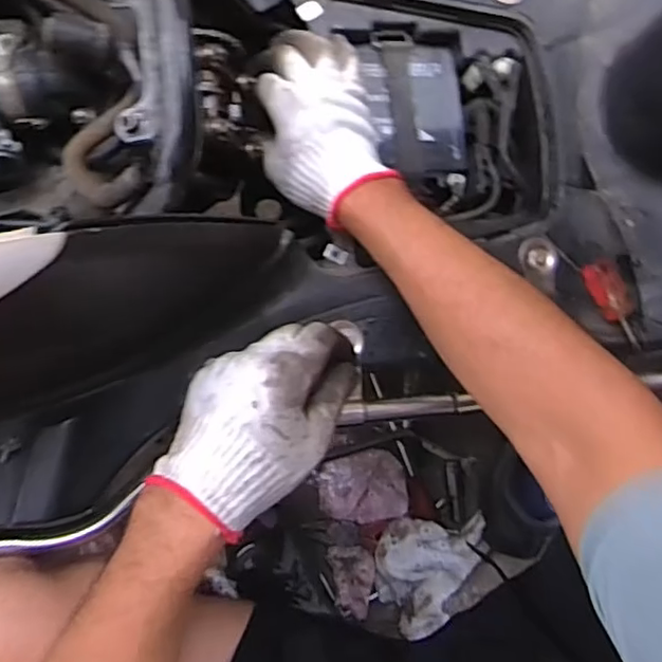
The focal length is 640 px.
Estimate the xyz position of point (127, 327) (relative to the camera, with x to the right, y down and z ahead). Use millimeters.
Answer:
(-131, -2, 413)

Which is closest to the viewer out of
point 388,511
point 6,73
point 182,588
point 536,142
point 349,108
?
point 182,588

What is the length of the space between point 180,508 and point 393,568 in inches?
18.97

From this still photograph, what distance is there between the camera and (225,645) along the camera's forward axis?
482 mm

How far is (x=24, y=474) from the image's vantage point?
40.9cm

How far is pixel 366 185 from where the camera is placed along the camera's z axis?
0.472 meters

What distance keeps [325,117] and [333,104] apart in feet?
0.067

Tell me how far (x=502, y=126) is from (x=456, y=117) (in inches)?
1.68

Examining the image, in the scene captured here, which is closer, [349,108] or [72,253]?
[72,253]

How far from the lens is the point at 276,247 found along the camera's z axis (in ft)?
1.575

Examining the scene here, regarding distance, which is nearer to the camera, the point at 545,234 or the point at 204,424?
the point at 204,424

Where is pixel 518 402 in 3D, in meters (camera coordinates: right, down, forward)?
(0.113, 0.043, 0.387)

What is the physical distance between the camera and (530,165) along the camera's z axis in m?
0.580

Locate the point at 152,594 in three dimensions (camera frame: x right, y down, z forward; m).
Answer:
(-0.098, 0.145, 0.353)

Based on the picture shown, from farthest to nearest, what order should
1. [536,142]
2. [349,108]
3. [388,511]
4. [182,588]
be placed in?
1. [388,511]
2. [536,142]
3. [349,108]
4. [182,588]

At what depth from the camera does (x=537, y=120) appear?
57.2cm

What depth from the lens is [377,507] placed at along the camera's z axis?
0.813m

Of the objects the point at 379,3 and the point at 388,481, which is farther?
the point at 388,481

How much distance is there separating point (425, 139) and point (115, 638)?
0.446 meters

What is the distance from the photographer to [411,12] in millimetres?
553

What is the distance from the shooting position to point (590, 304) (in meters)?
0.546

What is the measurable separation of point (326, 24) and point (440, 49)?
0.108 meters

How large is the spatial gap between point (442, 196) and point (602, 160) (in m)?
0.141
